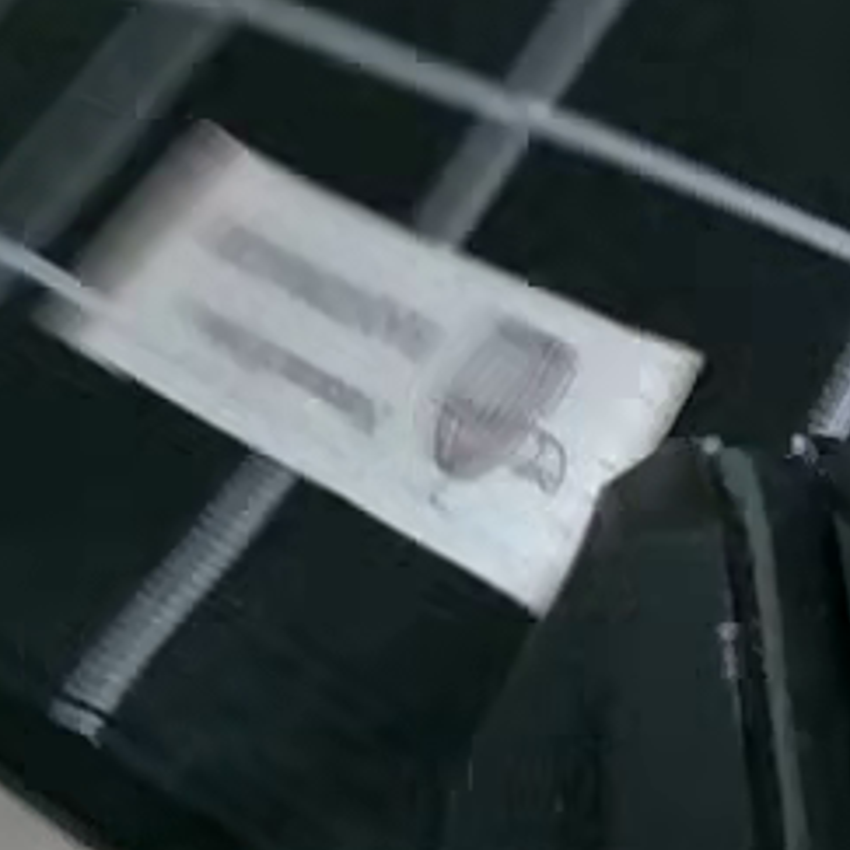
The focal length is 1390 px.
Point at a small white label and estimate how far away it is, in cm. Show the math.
Location: (442, 393)
Endpoints: (303, 474), (434, 247)
Size in the image = √((434 - 303)² + (474 - 247)²) = 262 px
Physical size ≈ 2.4 cm
Distance = focal length · physical size / size in the image = 1390 · 2.4 / 262 = 12.7 cm
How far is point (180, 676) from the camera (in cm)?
10.8
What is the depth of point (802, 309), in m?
0.12
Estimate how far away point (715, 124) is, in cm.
12.7
